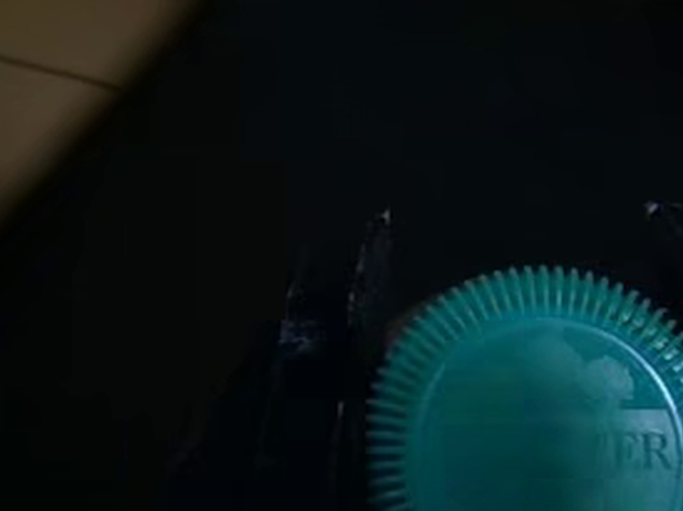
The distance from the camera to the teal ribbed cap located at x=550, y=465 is 7.6 cm.
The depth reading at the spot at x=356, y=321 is 8.5 cm.
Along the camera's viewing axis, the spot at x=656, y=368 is 7.7 cm out.
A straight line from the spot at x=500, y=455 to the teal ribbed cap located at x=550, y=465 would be 0.4 cm long.
